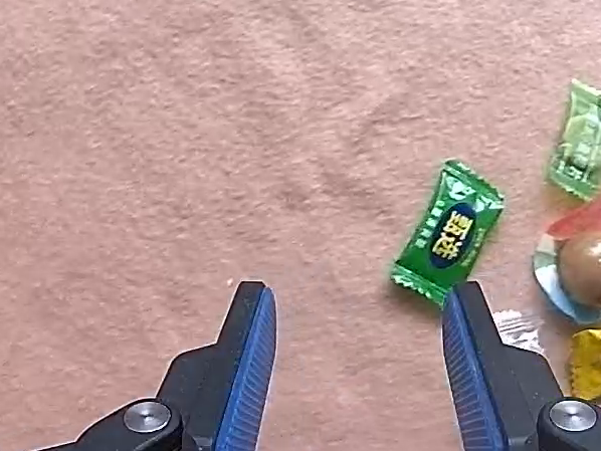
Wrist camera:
What's the real length of the green candy at (440,254), longest dimension? (in meters)
Answer:
0.046 m
